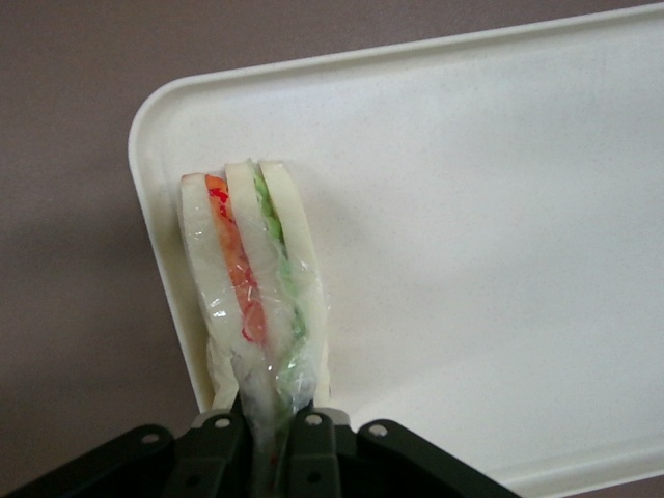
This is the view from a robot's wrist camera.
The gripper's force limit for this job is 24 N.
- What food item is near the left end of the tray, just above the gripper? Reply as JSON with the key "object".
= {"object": "wrapped sandwich"}
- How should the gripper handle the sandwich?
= Grip it gently, since the soft bread could get squashed and the filling could be pushed out.
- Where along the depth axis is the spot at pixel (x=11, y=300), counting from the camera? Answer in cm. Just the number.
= 20.1
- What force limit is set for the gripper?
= 24 N
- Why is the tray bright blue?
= The tray isn't blue; it's an off-white or cream colour.
